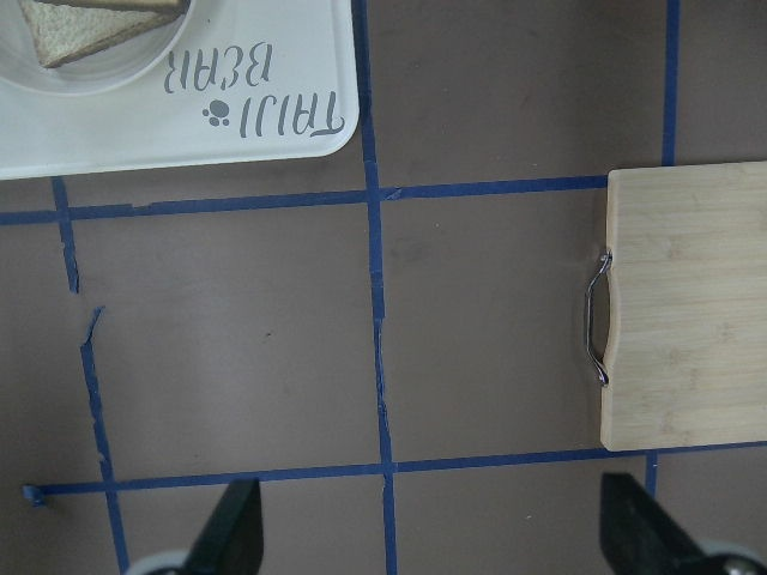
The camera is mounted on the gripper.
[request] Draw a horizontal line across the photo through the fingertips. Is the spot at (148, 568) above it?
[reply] No.
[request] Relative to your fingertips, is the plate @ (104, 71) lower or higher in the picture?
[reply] In the picture, the plate @ (104, 71) appears higher than the fingertips.
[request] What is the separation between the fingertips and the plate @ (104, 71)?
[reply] Around 0.403m to the plate @ (104, 71).
